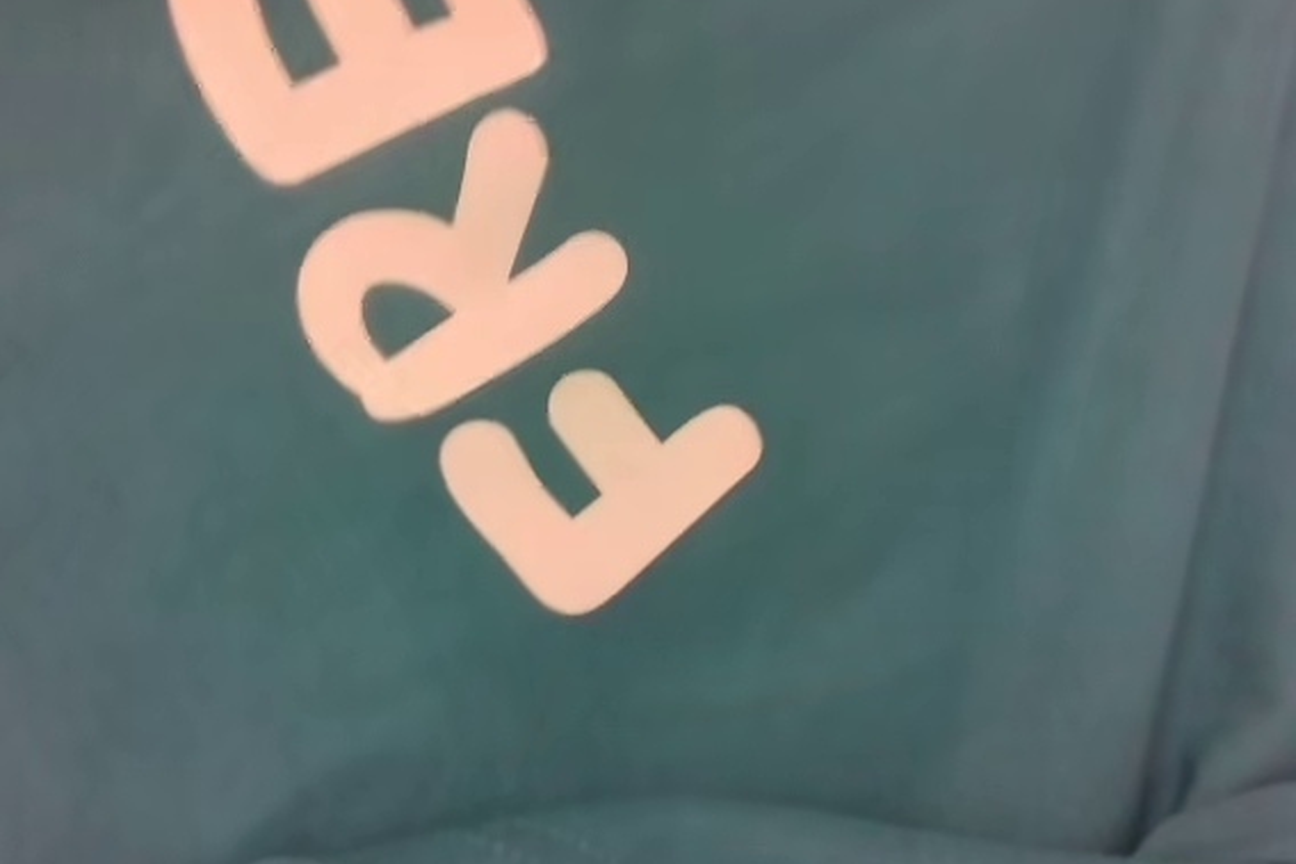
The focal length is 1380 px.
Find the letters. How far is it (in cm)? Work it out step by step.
Pixel: (498, 336)
Endpoints: (405, 211), (514, 365)
Size in pixels = √((514 - 405)² + (365 - 211)²) = 189 px
Actual size ≈ 2.8 cm
Distance = focal length × actual size / size in pixels = 1380 × 2.8 / 189 = 20.4 cm
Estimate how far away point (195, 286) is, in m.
0.196
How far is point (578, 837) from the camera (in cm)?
20.0
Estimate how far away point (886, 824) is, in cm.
21.7
